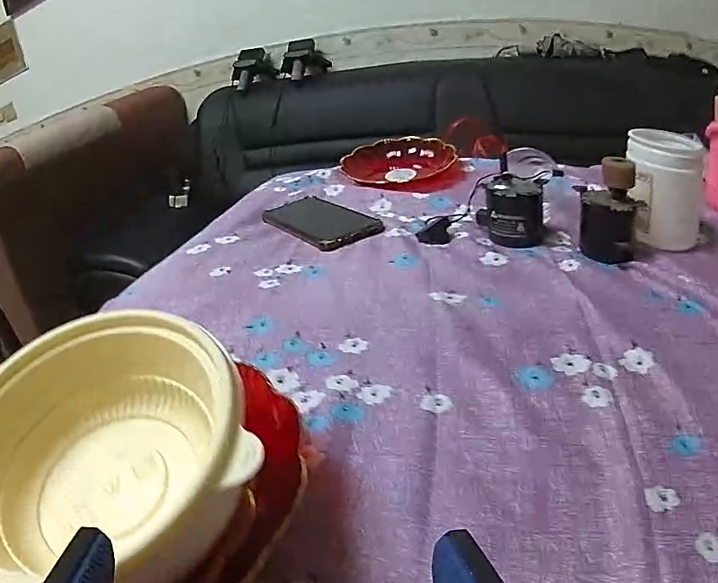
What's the camera depth reading for pixel [348, 393]? Measure in meters. A rough figure will do. -> It's roughly 0.3 m from the lens.
Estimate how far from the lens pixel [140, 243] is. Measure in meters. A rough figure will do. -> Close to 1.4 m.
Roughly how far is pixel [140, 243] from pixel [144, 173] in the actual scene? Measure in meters. A rough figure will do. -> About 0.4 m apart.
